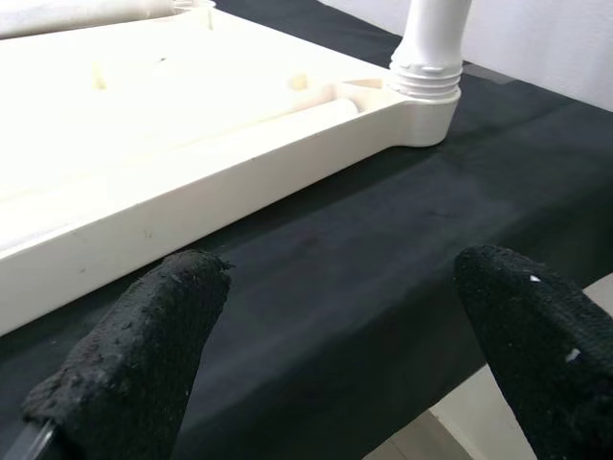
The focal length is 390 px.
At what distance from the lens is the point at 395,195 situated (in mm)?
231

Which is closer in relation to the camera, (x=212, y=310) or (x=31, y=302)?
(x=212, y=310)

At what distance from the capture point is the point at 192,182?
17.8 centimetres

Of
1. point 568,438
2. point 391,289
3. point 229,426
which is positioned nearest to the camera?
point 568,438

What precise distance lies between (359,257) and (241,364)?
0.076m

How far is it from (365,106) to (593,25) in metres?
0.234

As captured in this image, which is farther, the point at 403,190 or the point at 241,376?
the point at 403,190

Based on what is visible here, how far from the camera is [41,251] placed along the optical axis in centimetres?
14.5

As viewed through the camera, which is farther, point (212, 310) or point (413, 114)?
point (413, 114)

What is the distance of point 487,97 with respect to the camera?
1.187 ft

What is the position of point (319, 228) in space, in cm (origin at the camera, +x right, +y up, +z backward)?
(0.4, 0.0, -20.5)

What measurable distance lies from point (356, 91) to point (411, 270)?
0.159 metres

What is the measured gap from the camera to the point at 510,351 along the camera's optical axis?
0.077 meters

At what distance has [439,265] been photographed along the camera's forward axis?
190 mm

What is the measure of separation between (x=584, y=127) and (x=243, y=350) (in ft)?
1.086

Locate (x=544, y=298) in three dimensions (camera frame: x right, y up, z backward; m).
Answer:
(0.043, -0.013, -0.070)

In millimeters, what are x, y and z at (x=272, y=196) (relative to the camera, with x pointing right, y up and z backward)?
(-21, 17, -217)

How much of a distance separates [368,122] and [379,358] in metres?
0.143

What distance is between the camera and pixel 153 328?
65mm

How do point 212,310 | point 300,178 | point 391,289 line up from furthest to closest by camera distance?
point 300,178, point 391,289, point 212,310

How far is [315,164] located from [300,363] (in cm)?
11.8

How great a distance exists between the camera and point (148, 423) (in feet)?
0.205

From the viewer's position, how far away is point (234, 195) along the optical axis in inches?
7.82
